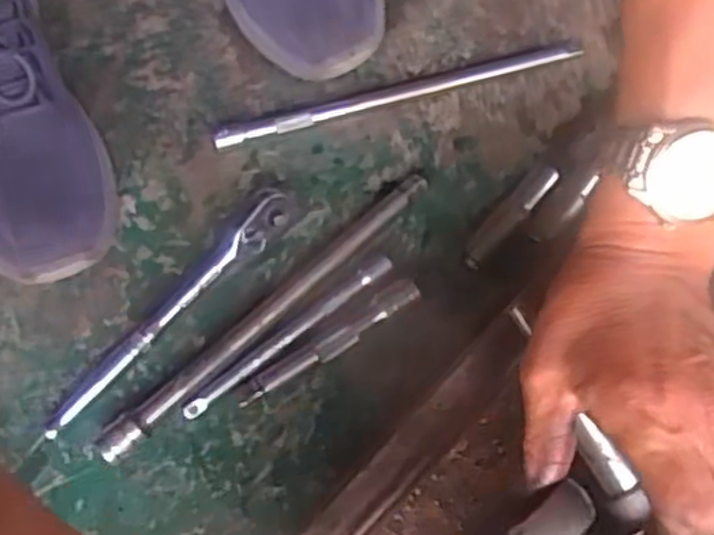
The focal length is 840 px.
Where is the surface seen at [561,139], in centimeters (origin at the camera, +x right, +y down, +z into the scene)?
(13.4, -8.4, 54.9)

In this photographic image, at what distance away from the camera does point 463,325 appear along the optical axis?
0.52m

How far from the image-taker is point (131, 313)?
1.688 ft

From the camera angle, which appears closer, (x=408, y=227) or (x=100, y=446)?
(x=100, y=446)

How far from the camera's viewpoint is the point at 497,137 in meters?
0.55

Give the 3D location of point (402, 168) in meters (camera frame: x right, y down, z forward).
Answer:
(0.029, -0.065, 0.548)

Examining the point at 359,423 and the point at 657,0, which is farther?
the point at 359,423

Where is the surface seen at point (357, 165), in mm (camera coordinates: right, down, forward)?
(0, -66, 547)

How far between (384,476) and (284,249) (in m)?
0.19

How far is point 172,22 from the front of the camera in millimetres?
576

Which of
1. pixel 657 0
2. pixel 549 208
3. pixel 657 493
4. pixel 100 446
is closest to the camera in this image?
pixel 657 493

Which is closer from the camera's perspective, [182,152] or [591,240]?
[591,240]

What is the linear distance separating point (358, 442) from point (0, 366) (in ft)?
0.72

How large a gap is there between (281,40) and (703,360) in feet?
1.09

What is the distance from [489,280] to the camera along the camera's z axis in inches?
20.63

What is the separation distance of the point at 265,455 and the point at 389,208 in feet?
0.55

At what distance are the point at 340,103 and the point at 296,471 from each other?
236mm

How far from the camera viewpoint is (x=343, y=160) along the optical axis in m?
0.55

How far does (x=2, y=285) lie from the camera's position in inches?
20.47

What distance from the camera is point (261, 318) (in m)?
0.51

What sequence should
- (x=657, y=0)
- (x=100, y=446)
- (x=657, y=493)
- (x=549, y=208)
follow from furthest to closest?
(x=549, y=208) → (x=100, y=446) → (x=657, y=0) → (x=657, y=493)

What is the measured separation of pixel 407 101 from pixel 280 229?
12.5 centimetres

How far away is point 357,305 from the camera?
1.669ft
